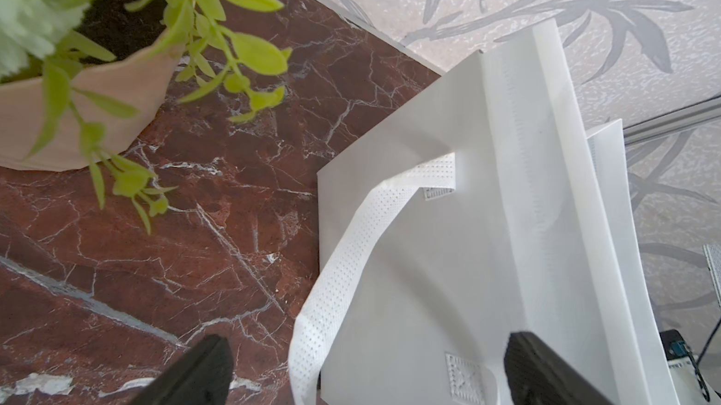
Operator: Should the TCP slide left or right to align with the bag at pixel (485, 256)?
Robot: Right, as far as I can tell.
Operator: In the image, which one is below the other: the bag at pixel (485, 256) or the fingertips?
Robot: The fingertips appear below the bag at pixel (485, 256) in the image.
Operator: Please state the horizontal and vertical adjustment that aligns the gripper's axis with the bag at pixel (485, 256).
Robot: It's 65 millimetres to the right and 28 millimetres down.
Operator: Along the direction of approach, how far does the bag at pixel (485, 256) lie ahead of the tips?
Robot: The bag at pixel (485, 256): 70 millimetres.
